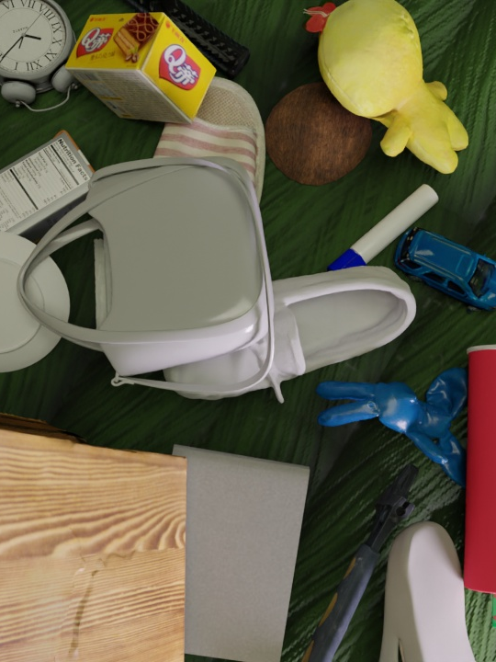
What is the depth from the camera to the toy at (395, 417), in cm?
79.8
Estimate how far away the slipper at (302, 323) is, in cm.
78.7
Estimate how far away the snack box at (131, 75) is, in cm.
78.0
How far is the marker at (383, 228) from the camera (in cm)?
84.1
